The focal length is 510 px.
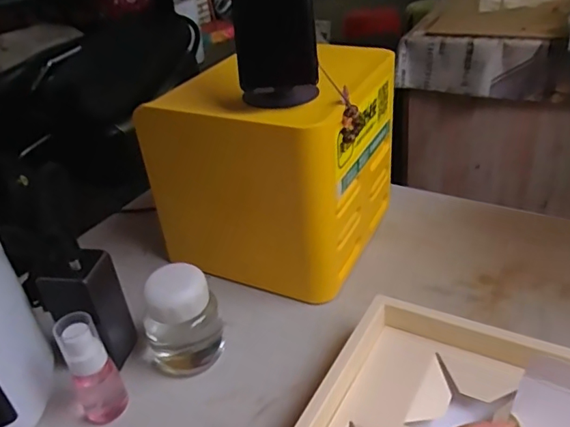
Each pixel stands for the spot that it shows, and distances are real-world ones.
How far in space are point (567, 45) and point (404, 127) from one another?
0.555 m

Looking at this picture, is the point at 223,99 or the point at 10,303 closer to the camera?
the point at 10,303

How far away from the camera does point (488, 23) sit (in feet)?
5.365

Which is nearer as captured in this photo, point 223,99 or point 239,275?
point 223,99

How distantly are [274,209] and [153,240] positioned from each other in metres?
0.268

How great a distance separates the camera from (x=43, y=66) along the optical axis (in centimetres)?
211.1

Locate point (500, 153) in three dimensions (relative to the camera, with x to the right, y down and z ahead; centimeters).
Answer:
(72.2, -20.0, 168.8)

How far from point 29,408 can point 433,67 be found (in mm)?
1491

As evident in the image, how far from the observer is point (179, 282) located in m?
0.496

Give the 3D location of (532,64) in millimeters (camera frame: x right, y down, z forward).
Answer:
(722, -435, 1468)

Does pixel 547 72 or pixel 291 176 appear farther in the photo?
pixel 547 72

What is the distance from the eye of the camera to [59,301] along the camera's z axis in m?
0.490

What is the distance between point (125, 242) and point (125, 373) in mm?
233

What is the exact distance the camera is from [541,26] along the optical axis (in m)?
1.533

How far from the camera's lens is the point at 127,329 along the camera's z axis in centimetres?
55.7

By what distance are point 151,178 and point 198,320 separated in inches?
7.66

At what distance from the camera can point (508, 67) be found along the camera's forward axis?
148.1 centimetres

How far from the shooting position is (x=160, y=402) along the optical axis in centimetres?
50.7

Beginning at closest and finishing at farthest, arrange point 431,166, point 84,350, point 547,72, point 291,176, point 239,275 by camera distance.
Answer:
point 84,350 < point 291,176 < point 239,275 < point 547,72 < point 431,166

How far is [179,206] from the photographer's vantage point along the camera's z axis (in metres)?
0.621

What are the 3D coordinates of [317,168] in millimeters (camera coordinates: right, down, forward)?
(34, -46, 530)

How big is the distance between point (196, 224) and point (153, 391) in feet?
0.646

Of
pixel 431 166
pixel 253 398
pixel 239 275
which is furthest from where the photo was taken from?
pixel 431 166
